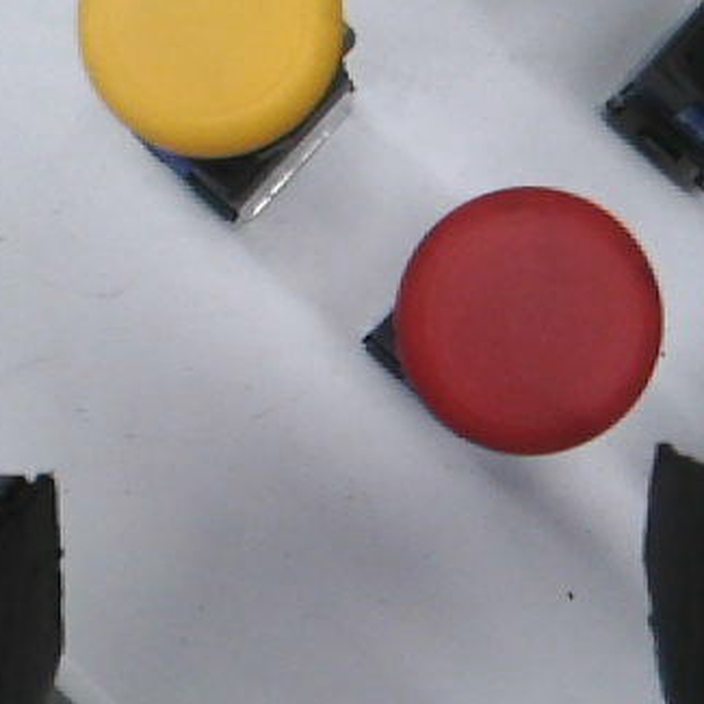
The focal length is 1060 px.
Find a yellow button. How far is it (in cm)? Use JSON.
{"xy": [211, 7], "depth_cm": 15.2}
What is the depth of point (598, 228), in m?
0.152
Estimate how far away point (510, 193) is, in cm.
15.3
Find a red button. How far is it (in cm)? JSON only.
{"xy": [529, 300], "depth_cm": 15.1}
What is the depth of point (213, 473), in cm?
22.2
